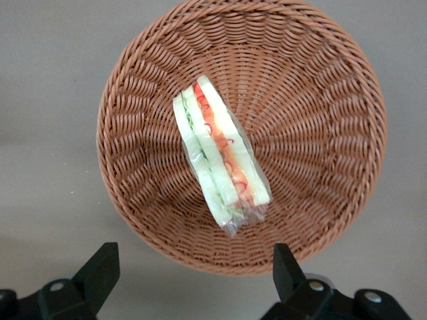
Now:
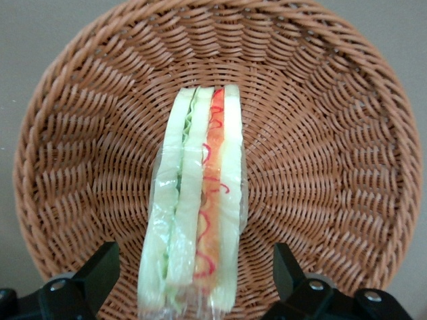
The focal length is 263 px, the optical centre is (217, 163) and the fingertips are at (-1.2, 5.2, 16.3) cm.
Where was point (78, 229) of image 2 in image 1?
[154, 210]
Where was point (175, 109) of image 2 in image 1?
[176, 113]
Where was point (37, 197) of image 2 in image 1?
[125, 196]
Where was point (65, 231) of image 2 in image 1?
[147, 213]
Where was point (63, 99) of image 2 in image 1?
[114, 127]
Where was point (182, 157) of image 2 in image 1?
[197, 139]
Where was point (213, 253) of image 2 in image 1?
[242, 178]
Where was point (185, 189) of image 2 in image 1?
[208, 154]
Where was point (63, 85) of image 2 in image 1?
[110, 119]
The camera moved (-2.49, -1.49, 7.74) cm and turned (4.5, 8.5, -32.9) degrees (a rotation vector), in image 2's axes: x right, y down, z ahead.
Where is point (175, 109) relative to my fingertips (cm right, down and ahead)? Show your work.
In image 1: (176, 113)
Lens distortion: small
Without the rotation = (176, 113) rotated by (-4.5, -8.5, 32.9) degrees = (167, 107)
Parallax in x = 167 - 175 = -8 px, too small to triangulate
Estimated depth ≈ 17.8 cm
Right of the camera = (x - centre x) · depth / focal length = (175 - 217) · 17.8 / 263 = -2.8 cm
Down from the camera = (y - centre y) · depth / focal length = (109 - 163) · 17.8 / 263 = -3.7 cm
From the fingertips = (right, down, depth) - fingertips = (-2.8, -3.7, 17.8) - (-1.2, 5.2, 16.3) = (-1.6, -8.9, 1.5) cm
Between the fingers? no
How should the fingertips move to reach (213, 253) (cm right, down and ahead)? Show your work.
In image 1: (242, 178)
Lens distortion: small
Without the rotation = (242, 178) rotated by (-4.5, -8.5, 32.9) degrees = (187, 198)
Parallax in y = 198 - 253 = -55 px
Pixels from centre = 198 - 163 = 35 px
Depth = (focal length · move down - pixels from centre · move ahead) / parallax = (263 · (-1.49) - 35 · 7.74) / (-55) = (-391.87 - 270.9) / (-55) = -662.77 / (-55) = 12.1 cm
Right of the camera = (x - centre x) · depth / focal length = (213 - 217) · 12.1 / 263 = -0.2 cm
Down from the camera = (y - centre y) · depth / focal length = (253 - 163) · 12.1 / 263 = 4.1 cm
From the fingertips = (right, down, depth) - fingertips = (-0.2, 4.1, 12.1) - (-1.2, 5.2, 16.3) = (1.0, -1.1, -4.2) cm
Between the fingers? maybe
